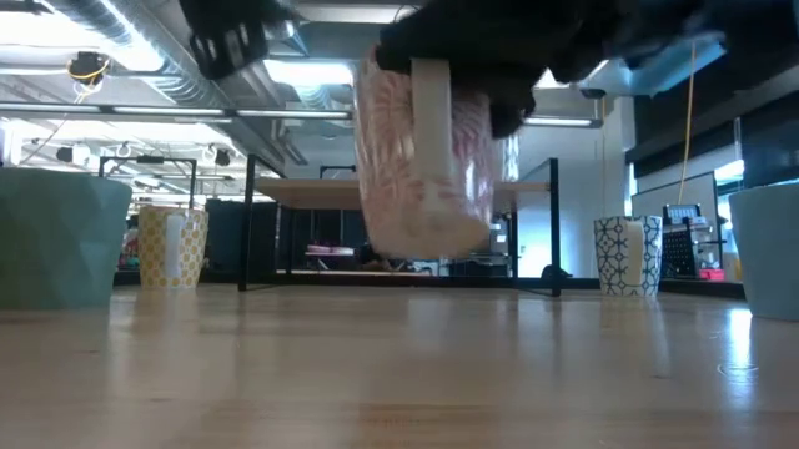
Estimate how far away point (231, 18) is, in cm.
25.3
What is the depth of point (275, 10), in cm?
24.0
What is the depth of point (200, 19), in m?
0.263
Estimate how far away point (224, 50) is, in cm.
32.3
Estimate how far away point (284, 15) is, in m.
0.238
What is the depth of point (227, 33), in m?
0.304
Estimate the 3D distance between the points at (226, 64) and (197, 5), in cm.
6.9
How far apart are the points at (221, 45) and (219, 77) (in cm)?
2.7
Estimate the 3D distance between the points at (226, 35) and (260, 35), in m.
0.032
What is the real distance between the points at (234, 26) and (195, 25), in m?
0.041
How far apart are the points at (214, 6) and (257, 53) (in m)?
0.081
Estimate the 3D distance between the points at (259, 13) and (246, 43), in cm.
10.5
